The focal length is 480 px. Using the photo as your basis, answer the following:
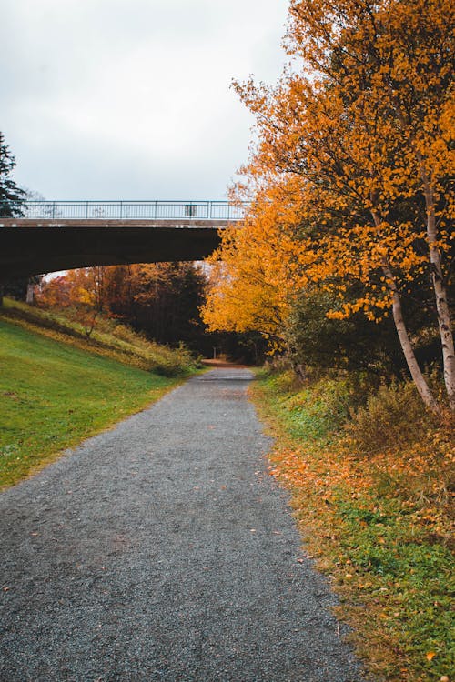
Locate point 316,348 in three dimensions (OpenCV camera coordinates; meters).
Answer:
(1.93, 0.17, 10.43)

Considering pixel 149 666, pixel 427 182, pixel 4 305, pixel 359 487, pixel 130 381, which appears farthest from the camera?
pixel 4 305

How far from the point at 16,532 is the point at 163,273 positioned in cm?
4437

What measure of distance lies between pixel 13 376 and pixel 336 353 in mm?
11323

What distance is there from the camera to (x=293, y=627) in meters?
3.38

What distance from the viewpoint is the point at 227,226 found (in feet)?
84.9

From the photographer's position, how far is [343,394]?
1145 centimetres

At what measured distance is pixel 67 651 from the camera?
10.2 ft

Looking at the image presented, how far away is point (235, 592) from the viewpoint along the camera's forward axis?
3871 millimetres

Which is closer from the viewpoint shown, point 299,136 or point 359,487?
point 359,487

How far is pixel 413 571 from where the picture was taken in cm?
415

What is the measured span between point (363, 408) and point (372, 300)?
264cm

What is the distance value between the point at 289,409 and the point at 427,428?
21.3 ft

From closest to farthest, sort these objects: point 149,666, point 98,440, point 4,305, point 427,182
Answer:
1. point 149,666
2. point 427,182
3. point 98,440
4. point 4,305

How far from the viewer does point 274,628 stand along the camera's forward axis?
11.1ft

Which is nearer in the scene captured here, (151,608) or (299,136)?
(151,608)

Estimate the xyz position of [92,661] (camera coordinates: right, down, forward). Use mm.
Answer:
(-850, 2017, 3020)

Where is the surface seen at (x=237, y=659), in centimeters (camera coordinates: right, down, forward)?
(7, 202, 304)

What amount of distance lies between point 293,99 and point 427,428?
232 inches

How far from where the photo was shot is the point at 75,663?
300cm

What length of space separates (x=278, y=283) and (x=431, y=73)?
14.2ft

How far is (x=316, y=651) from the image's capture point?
123 inches
